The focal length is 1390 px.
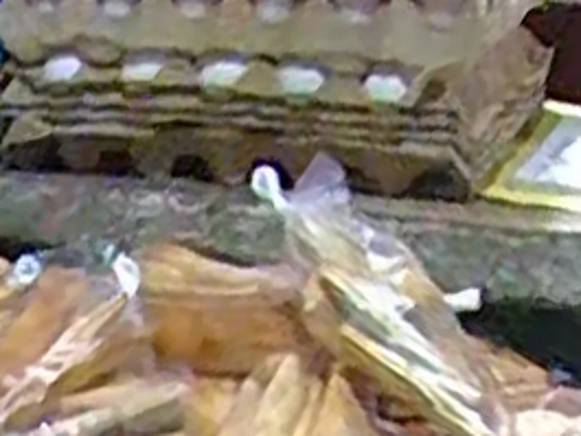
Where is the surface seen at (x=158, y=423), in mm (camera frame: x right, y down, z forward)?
(-54, 84, 566)

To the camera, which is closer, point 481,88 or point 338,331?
point 338,331

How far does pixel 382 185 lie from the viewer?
2.529ft

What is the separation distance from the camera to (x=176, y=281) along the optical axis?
27.24 inches

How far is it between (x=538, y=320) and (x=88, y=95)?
0.284 meters

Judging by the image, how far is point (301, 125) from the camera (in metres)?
0.753

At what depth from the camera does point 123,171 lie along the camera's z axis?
31.86 inches

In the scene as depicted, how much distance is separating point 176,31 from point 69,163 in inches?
4.13

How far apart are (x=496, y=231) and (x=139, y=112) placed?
21.2 cm

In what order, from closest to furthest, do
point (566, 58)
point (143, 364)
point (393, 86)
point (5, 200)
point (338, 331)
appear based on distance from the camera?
1. point (338, 331)
2. point (143, 364)
3. point (393, 86)
4. point (5, 200)
5. point (566, 58)

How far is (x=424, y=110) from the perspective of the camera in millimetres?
738

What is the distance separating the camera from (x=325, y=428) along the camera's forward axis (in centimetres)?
55.5

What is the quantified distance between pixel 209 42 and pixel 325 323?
24.7cm

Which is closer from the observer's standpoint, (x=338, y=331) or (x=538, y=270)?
(x=338, y=331)

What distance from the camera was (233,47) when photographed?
769mm

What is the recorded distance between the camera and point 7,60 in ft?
2.655

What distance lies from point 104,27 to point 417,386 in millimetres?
340

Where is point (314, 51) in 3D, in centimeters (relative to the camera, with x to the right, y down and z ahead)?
(1.3, -9.2, 77.0)

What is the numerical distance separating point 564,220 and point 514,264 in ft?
0.116

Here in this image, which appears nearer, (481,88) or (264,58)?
(264,58)

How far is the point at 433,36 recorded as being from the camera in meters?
0.757

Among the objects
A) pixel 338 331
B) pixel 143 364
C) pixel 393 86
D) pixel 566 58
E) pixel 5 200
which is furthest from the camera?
pixel 566 58

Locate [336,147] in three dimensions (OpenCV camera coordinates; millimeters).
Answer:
(25, -39, 768)
